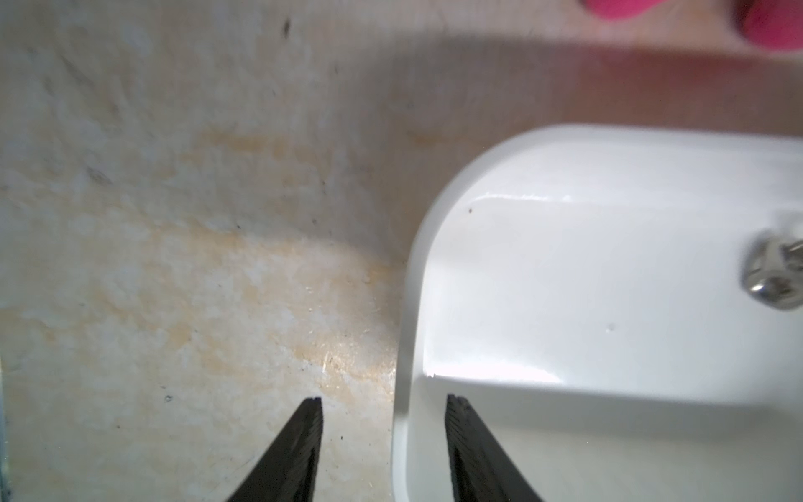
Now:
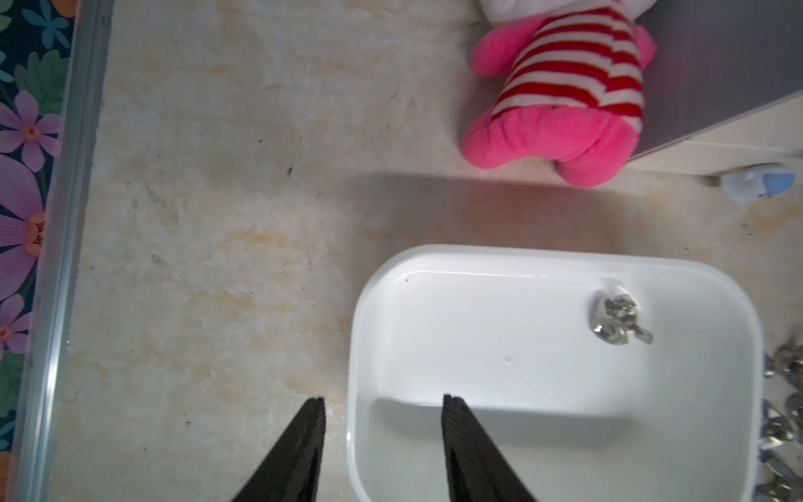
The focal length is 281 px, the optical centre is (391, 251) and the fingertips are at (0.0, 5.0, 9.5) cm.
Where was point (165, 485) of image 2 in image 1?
[149, 467]
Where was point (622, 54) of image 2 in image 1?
out of view
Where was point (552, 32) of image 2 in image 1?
out of view
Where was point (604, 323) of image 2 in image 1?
[774, 278]
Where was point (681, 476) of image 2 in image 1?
out of view
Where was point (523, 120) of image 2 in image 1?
out of view
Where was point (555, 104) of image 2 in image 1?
out of view
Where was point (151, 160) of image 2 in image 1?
[62, 10]
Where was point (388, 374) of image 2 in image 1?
[436, 343]
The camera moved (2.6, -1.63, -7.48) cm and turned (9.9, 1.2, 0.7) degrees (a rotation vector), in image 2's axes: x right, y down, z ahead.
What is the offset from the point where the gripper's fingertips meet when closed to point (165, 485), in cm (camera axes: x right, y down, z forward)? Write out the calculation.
In image 1: (149, 467)
Lens distortion: small
Without the rotation = (149, 467) rotated by (-9.9, -1.2, -0.7) degrees = (98, 567)
Shift in y = 567 - 485 = 82 px
Pixels from centre = 567 - 251 = 316 px
Depth = (focal length * move down - pixels from centre * move ahead) / shift = (281 * (-1.63) - 316 * (-7.48)) / 82 = (-458.03 - (-2363.68)) / 82 = 1905.65 / 82 = 23.2 cm
Right of the camera ≈ -18.7 cm
Down from the camera ≈ 18.2 cm
Offset = (right, down, depth) - fingertips = (-18.7, 18.2, 23.2) - (0.0, 5.0, 9.5) = (-18.7, 13.2, 13.7) cm
Would closing now pinch that exact spot? no
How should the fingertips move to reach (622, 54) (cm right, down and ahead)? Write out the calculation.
In image 1: out of view, so can't triangulate
Estimated depth ≈ 15.9 cm
Right of the camera ≈ 13.2 cm
Down from the camera ≈ -10.5 cm
Offset = (right, down, depth) - fingertips = (13.2, -10.5, 15.9) - (0.0, 5.0, 9.5) = (13.2, -15.5, 6.4) cm
Would closing now pinch that exact spot? no
